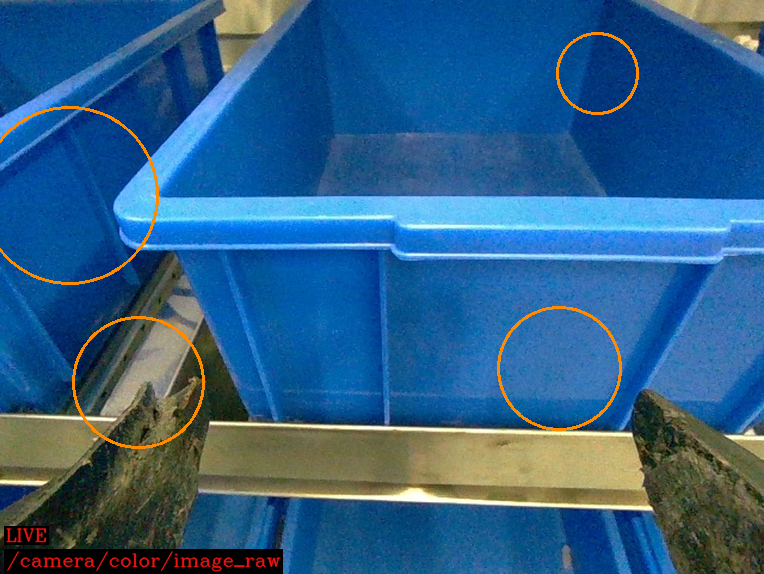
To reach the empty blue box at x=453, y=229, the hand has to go right.
